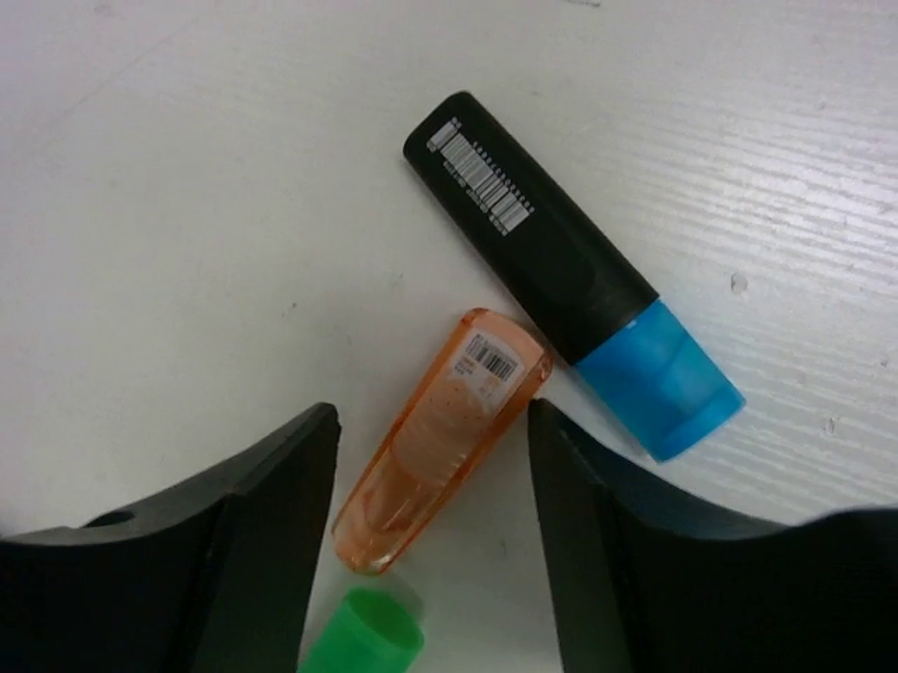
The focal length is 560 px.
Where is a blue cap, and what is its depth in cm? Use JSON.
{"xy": [660, 379], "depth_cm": 12.9}
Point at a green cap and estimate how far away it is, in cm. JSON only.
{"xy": [364, 631], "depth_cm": 15.3}
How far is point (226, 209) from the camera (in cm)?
16.8
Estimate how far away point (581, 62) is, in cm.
14.1
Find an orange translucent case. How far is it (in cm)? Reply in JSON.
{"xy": [441, 446], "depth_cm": 14.3}
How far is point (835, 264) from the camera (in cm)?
13.0
